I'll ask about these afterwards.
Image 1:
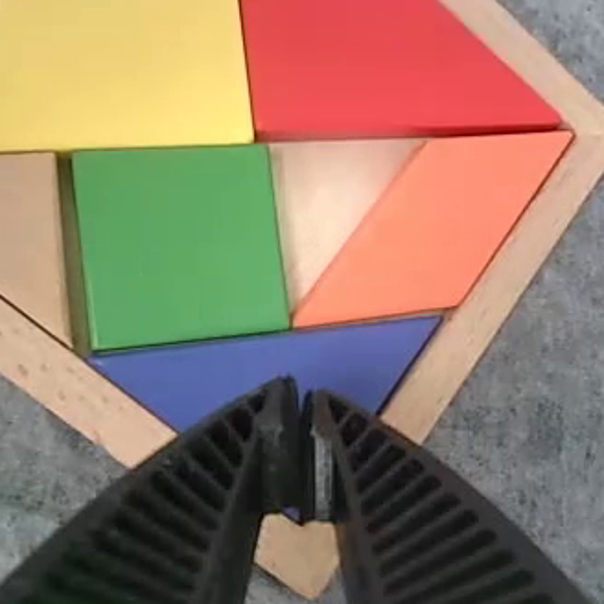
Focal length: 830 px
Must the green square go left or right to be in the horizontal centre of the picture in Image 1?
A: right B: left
A: right
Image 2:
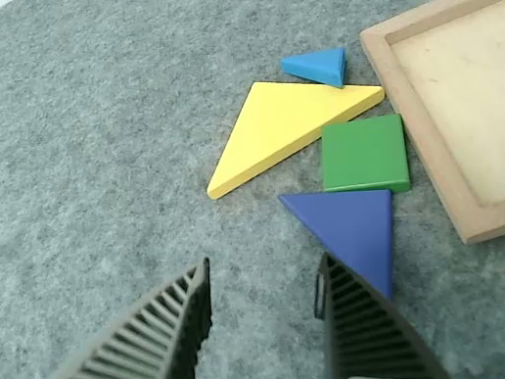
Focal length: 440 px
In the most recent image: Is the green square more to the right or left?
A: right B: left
A: right
